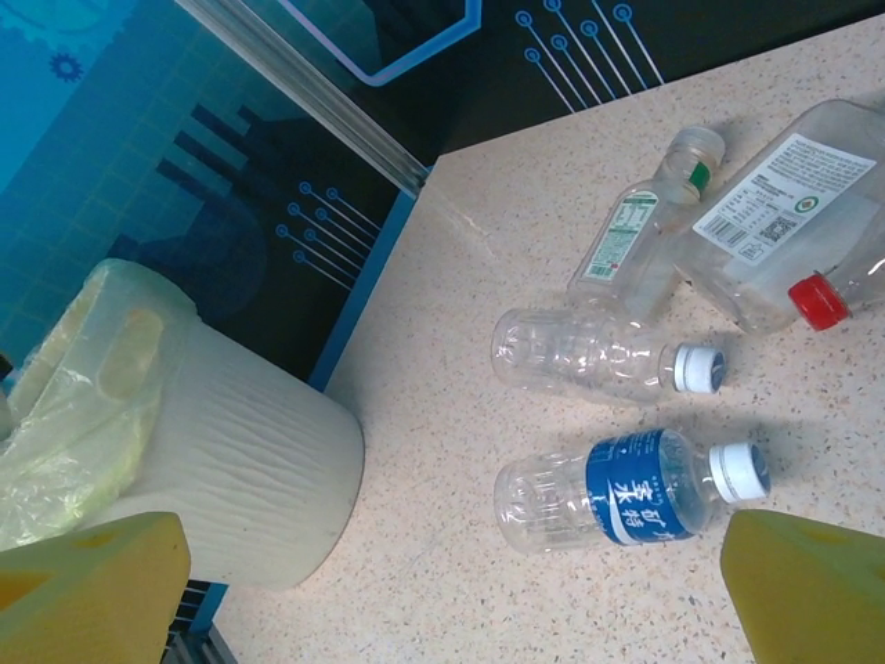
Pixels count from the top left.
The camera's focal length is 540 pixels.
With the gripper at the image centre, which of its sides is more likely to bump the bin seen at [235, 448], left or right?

left

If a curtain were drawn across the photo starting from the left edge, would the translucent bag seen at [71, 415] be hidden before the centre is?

yes

